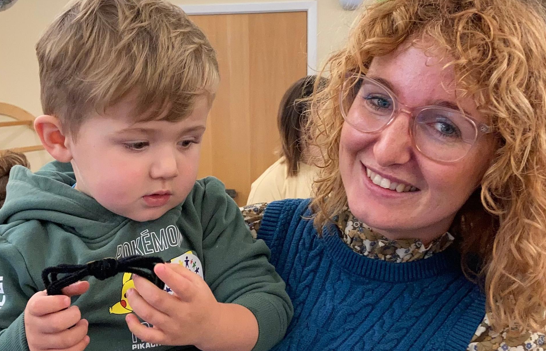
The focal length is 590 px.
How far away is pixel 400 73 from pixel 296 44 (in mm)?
3784

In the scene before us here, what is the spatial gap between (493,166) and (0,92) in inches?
194

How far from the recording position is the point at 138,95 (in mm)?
876

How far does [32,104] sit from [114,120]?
4.54 meters

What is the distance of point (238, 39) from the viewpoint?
474 centimetres

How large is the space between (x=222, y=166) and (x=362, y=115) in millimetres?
3883

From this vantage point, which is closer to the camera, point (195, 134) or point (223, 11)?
point (195, 134)

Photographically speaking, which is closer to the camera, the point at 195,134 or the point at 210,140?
the point at 195,134

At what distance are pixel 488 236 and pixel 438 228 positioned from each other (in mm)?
93

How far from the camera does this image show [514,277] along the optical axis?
99 centimetres

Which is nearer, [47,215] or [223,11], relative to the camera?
[47,215]

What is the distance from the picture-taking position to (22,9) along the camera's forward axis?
490 cm

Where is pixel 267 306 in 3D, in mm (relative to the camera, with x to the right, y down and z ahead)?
(-9, 222, 1010)

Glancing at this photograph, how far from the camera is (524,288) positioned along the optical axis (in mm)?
982

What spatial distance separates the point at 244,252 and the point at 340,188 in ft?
0.83

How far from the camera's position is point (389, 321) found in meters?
1.06

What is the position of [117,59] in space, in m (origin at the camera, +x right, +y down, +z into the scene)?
(-0.23, -0.17, 0.88)

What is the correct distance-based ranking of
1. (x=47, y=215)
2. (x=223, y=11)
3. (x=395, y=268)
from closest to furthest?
1. (x=47, y=215)
2. (x=395, y=268)
3. (x=223, y=11)

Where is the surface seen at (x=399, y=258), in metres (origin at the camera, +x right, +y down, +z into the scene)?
(0.24, 0.16, 1.12)

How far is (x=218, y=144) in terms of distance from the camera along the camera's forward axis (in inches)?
192

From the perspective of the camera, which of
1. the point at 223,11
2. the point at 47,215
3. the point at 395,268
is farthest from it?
the point at 223,11

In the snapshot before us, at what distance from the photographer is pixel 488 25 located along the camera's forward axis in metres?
0.95

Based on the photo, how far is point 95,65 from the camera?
0.89 metres
